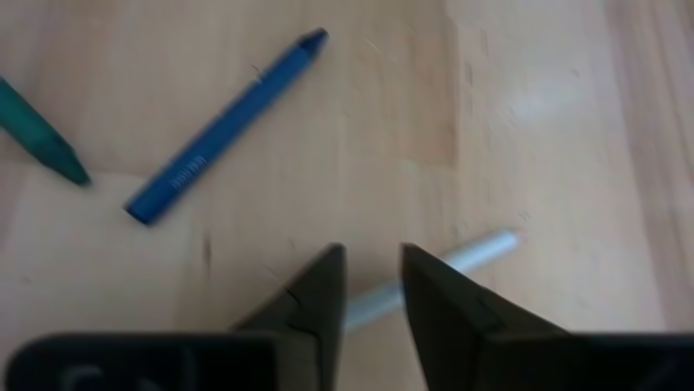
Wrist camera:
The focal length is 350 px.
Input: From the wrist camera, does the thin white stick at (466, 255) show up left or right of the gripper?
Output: right
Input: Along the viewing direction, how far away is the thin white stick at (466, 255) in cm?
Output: 12.7cm
